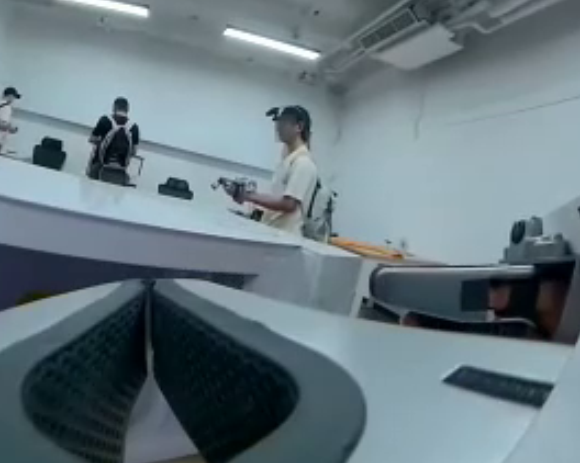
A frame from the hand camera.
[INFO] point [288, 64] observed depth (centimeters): 484
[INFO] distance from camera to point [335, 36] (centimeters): 424
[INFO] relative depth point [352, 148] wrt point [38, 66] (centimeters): 186
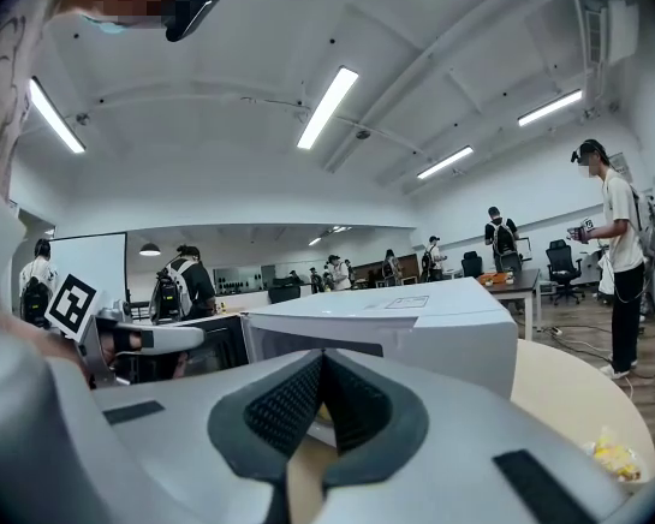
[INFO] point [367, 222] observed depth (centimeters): 397
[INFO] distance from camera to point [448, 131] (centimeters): 262
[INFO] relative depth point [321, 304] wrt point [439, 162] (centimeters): -246
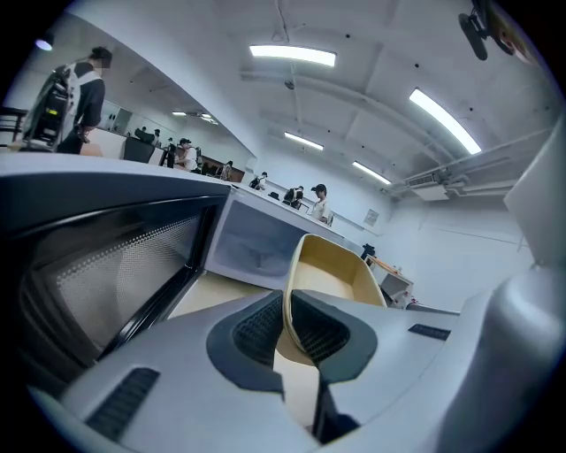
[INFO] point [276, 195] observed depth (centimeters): 492
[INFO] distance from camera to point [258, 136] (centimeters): 417
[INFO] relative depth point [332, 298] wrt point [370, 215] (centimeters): -439
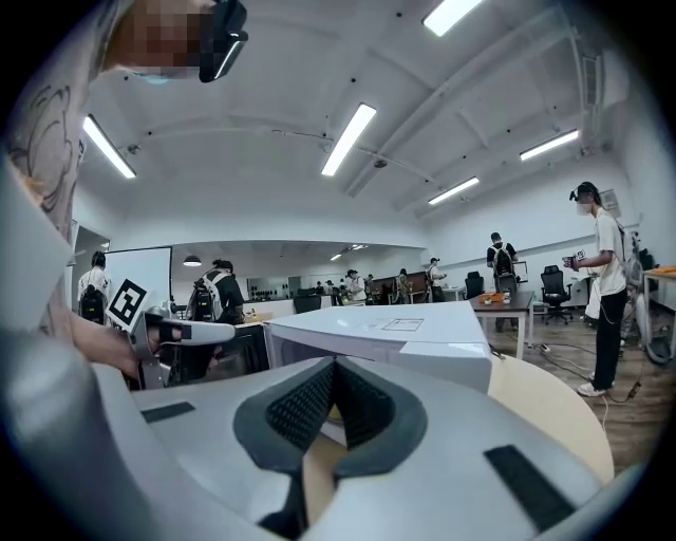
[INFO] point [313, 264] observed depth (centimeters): 583
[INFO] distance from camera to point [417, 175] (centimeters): 312
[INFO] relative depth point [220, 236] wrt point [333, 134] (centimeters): 41
